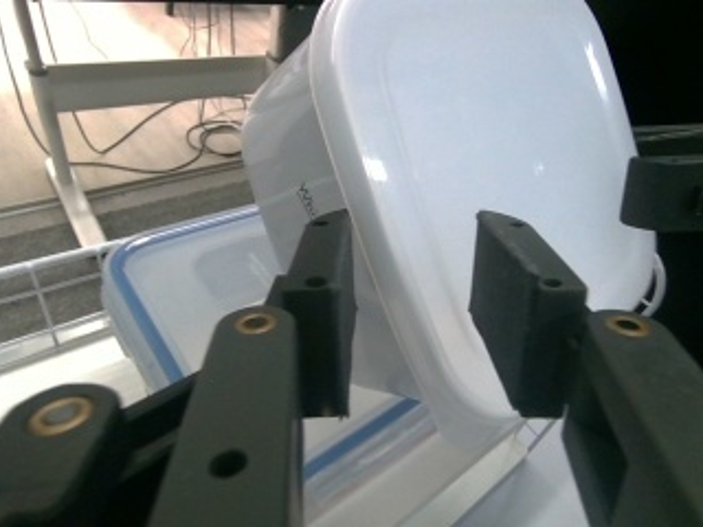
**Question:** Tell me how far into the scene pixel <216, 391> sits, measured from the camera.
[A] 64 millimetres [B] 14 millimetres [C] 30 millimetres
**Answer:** [A]

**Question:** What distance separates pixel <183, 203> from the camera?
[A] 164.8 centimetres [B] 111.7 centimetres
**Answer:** [A]

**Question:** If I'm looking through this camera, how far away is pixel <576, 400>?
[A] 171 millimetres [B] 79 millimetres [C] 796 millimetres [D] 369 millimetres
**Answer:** [B]

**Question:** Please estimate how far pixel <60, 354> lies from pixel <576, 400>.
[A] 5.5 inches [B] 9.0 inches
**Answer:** [B]

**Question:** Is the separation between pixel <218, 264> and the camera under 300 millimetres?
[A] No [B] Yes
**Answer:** [B]

